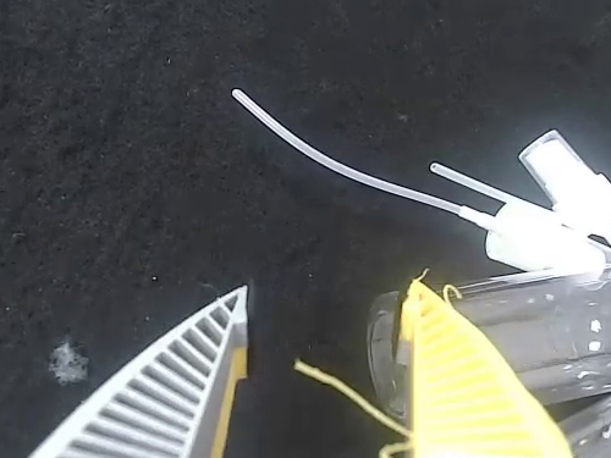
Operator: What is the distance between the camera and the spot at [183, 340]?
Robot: About 11.6 centimetres.
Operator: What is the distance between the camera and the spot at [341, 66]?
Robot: About 23.3 centimetres.
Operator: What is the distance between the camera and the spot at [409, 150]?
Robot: About 22.3 centimetres.
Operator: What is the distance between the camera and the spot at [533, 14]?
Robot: About 26.5 centimetres.
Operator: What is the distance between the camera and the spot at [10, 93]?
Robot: About 20.2 centimetres.
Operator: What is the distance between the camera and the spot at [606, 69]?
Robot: About 26.0 centimetres.
